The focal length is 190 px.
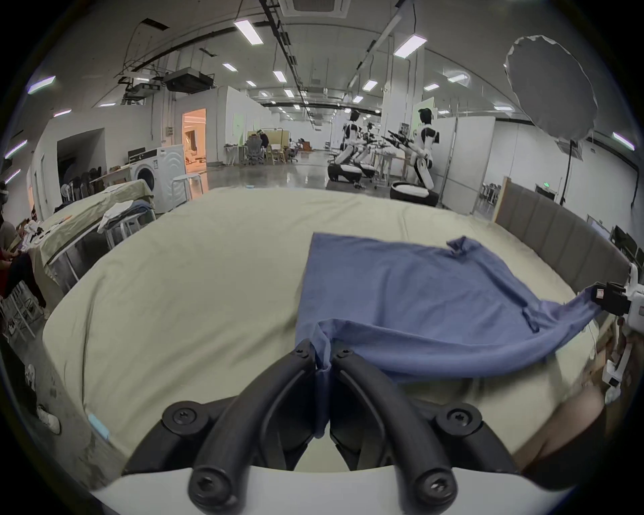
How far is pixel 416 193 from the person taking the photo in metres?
2.353

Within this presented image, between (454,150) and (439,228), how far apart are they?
321.7cm

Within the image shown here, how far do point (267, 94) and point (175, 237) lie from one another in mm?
8783

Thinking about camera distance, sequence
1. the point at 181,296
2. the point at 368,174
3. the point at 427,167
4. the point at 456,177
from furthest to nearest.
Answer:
the point at 368,174 > the point at 456,177 > the point at 427,167 > the point at 181,296

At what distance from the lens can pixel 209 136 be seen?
5266mm

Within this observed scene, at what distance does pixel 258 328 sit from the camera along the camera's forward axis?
0.800 ft

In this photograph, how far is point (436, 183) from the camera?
10.551 ft

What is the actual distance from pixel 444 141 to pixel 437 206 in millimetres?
1347

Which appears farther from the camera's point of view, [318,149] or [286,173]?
[318,149]

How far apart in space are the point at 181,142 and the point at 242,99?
2945 millimetres

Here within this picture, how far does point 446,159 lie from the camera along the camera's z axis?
277.9cm

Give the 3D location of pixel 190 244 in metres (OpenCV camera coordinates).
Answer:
(-0.346, -0.037, 0.421)

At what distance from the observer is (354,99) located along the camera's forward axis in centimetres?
620.1

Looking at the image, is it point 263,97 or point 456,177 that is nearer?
point 456,177

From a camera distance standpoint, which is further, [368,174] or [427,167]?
[368,174]

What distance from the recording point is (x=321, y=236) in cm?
47.4

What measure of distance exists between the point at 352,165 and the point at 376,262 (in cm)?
397.2

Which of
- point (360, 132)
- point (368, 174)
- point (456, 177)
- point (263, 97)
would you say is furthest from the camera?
point (263, 97)

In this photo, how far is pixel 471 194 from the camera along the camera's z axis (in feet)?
7.432

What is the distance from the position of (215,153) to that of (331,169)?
504.1cm

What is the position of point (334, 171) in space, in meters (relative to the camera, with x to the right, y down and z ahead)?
(0.248, -1.786, 3.657)

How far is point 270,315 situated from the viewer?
0.267 metres

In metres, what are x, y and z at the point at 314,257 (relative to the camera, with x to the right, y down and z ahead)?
(-0.017, -0.001, 0.392)
